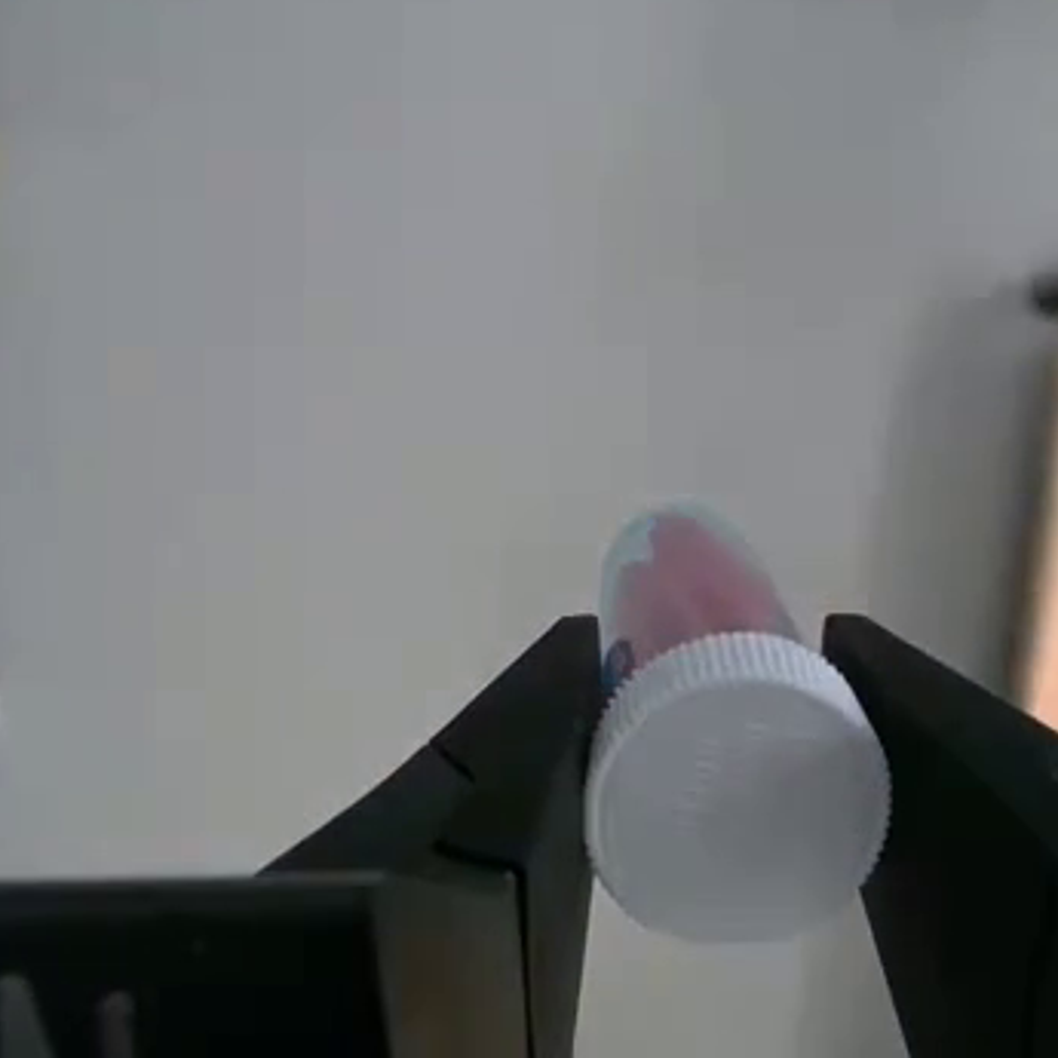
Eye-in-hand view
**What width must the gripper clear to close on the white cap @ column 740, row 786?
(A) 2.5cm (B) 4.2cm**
A

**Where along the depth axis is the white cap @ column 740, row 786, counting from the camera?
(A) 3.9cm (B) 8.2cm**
B

